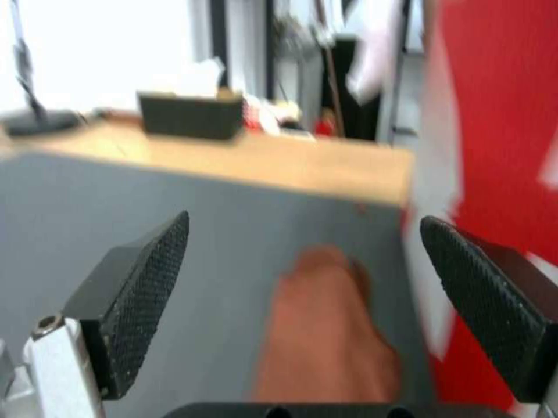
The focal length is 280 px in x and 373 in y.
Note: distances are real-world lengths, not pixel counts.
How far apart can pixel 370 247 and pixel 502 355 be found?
28.4cm

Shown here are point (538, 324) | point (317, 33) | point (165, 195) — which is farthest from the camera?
point (317, 33)

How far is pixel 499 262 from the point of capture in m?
0.090

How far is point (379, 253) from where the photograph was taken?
0.354 metres

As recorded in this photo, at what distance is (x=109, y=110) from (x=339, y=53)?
2.106m

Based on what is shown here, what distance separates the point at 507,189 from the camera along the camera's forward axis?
0.138m

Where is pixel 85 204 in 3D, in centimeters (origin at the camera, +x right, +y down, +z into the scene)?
(-31.4, -0.5, 44.6)

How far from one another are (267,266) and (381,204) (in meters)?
0.207

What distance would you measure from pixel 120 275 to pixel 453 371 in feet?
0.698

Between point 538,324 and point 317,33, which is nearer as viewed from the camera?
point 538,324

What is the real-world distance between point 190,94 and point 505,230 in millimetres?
606

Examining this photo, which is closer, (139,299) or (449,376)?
(139,299)

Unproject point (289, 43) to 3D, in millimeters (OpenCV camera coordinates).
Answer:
(42, -728, 1641)

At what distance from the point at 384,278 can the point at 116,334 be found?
0.299m

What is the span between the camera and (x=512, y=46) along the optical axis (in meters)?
0.138

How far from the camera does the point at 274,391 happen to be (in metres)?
0.208

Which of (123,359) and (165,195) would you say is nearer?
(123,359)

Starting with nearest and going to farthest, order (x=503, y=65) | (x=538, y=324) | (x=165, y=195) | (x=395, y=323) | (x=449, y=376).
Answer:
(x=538, y=324), (x=503, y=65), (x=449, y=376), (x=395, y=323), (x=165, y=195)

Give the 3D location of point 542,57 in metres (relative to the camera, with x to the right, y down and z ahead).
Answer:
(0.111, -0.049, 0.121)

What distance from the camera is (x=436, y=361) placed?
0.226m

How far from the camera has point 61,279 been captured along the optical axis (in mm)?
329

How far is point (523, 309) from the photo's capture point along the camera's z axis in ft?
0.251

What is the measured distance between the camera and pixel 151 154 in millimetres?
586
